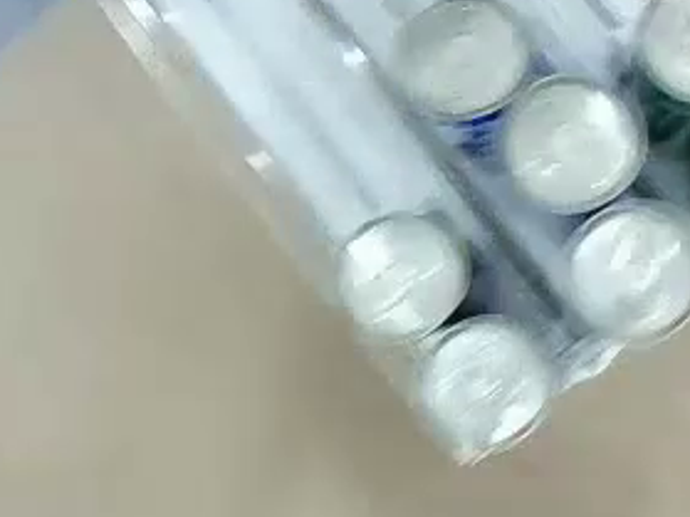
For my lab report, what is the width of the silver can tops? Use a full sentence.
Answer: The physical width of the silver can tops comes out to 4.9 centimeters.
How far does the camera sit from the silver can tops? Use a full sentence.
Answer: The silver can tops lie at roughly 31.4 centimeters from the camera.
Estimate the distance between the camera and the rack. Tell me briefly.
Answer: The rack is at a depth of 46.5 centimeters.
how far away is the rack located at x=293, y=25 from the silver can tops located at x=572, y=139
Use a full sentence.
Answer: The actual distance between the silver can tops and the rack is close to 22.5 centimeters.
